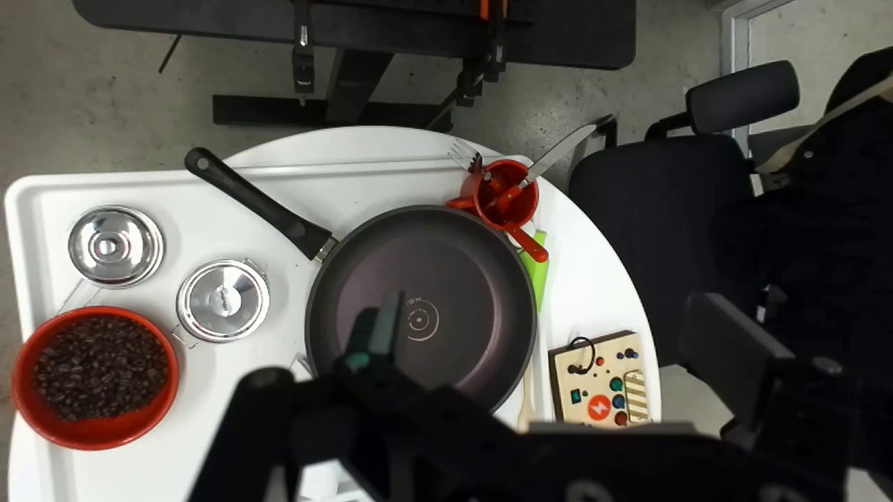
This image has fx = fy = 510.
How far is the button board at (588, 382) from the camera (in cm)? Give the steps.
Actual span ≈ 15.0 cm
Opposite edges: (551, 387), (645, 376)
Span in pixels = √((645 − 551)² + (387 − 376)²) = 95 px
Distance = focal length × actual span ÷ span in pixels = 510 × 15.0 ÷ 95 = 80.5 cm
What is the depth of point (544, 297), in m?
0.765
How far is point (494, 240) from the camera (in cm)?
68.0
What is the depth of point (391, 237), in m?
0.686
